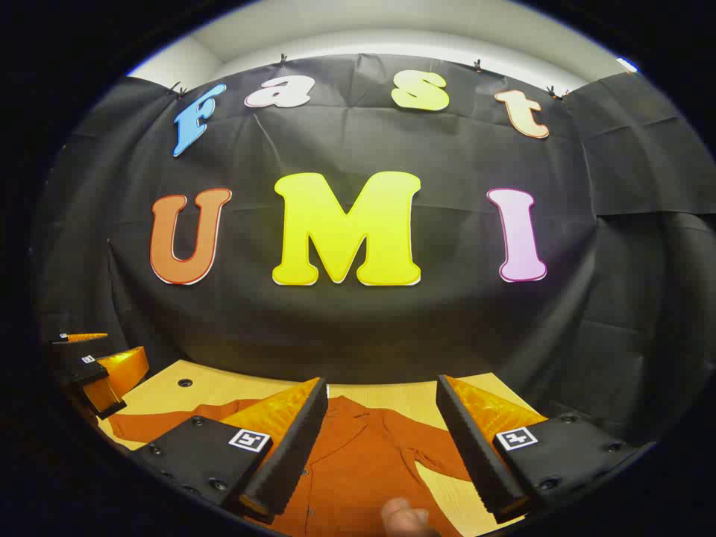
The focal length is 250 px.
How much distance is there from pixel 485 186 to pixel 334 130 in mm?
472

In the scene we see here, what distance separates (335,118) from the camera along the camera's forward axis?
0.594m

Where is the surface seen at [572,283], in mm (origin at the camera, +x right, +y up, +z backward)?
(708, -50, -559)

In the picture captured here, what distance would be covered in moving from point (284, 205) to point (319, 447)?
0.621 m

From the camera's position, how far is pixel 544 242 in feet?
1.816

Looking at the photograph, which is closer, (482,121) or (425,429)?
(425,429)

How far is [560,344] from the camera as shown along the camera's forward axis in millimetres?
583

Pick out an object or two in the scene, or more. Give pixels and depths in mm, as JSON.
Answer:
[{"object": "shirt", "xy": [359, 455], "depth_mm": 316}]

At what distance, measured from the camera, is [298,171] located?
57.1 cm

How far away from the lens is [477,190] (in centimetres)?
57.9

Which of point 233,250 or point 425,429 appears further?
point 233,250

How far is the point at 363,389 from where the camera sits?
594 mm

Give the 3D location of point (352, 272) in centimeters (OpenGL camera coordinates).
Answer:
(-1.3, -1.1, -55.3)

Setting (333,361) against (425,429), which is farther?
(333,361)

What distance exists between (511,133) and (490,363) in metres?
0.927

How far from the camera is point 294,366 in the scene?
0.617m

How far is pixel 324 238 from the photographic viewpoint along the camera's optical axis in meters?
0.552

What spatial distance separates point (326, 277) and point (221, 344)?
0.379 metres
